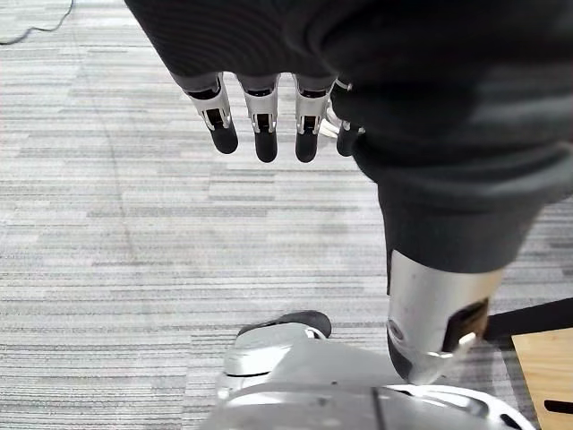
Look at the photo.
Input: How far does the grey floor near x=135, y=225 lie from the point of view of this shot?
Output: About 66.3 cm.
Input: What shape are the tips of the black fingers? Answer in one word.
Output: Rounded
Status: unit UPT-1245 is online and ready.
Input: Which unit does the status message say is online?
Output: The status message says unit UPT-1245 is online.
Input: Which is farther away in this picture, the spot at x=237, y=268 or the spot at x=377, y=120?
Output: The spot at x=237, y=268.
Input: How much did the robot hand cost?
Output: I can't tell the robot hand's cost from a photo.
Input: Of the two, the spot at x=133, y=317 and the spot at x=35, y=236, which is closest to the camera?
Output: The spot at x=133, y=317.
Input: the depth at the spot at x=406, y=368?
Output: About 10.0 cm.
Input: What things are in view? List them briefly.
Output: Robot hand, striped carpet, cable, white robot part, wooden board
